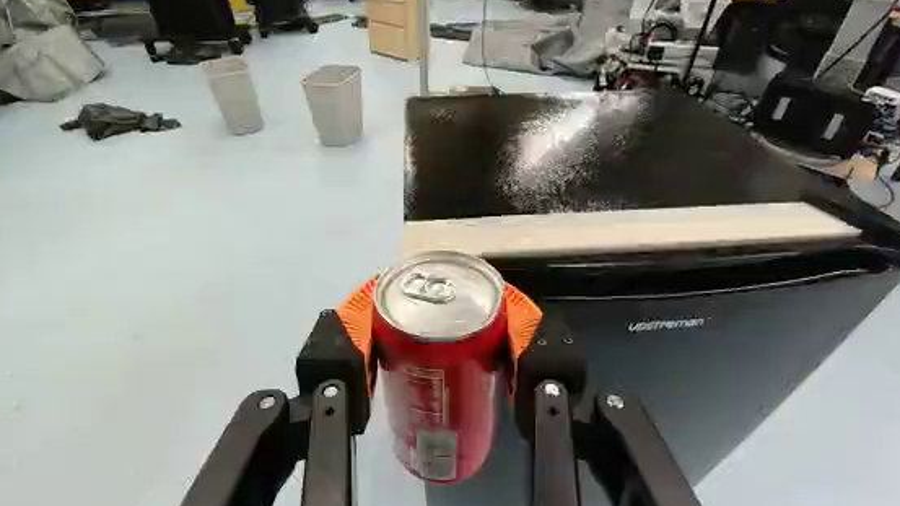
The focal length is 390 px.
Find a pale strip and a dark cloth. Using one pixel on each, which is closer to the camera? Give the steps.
Pale strip: pixel (742, 223), depth ≈ 37.0 cm
Dark cloth: pixel (101, 121), depth ≈ 233.9 cm
Comparison: 37.0 < 233.9
Closer to the camera: pale strip
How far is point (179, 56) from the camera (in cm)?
353.0
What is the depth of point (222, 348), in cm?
119.2
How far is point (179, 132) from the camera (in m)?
2.415
